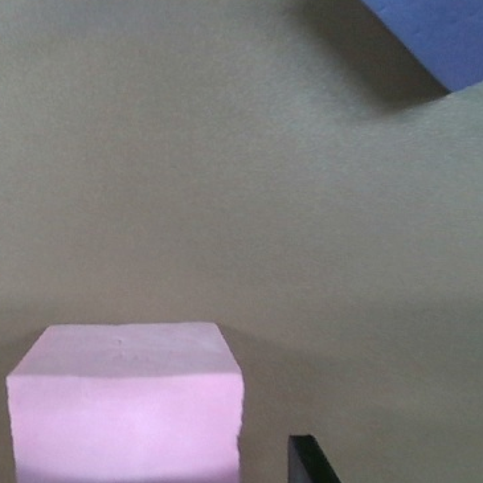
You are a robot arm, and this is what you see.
Compared with the fingertips, the purple block at column 469, row 3 sits off to the side by 9 cm right.
To line up on the purple block at column 469, row 3, the camera view shows the gripper should go up.
